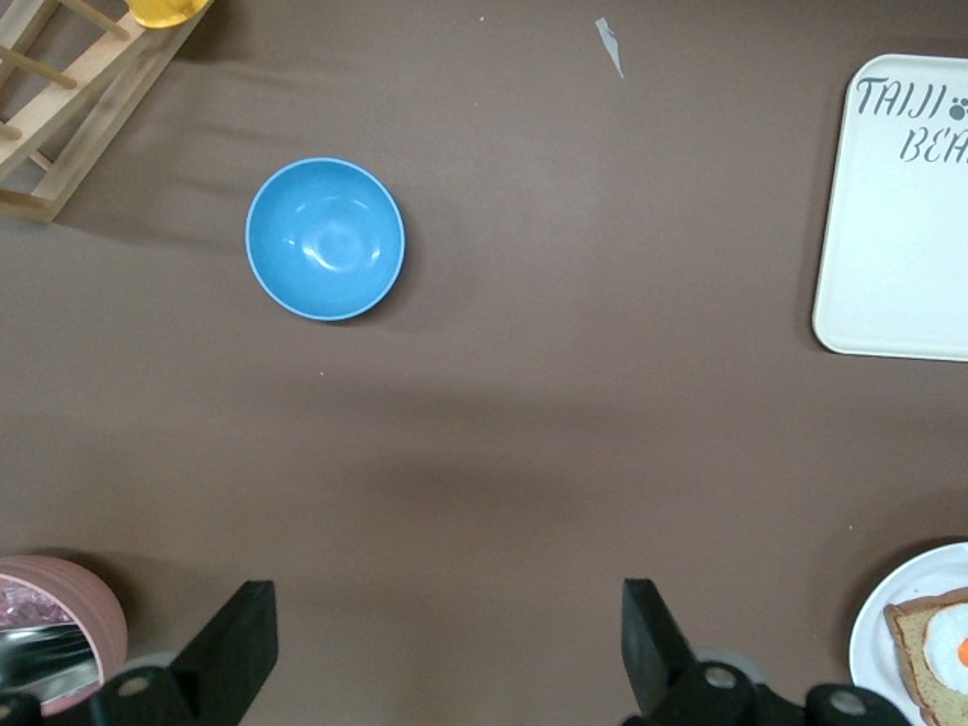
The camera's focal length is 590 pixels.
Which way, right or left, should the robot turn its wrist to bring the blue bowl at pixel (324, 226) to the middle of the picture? left
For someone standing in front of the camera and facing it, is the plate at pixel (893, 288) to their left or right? left
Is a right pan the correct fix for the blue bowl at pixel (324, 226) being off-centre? no
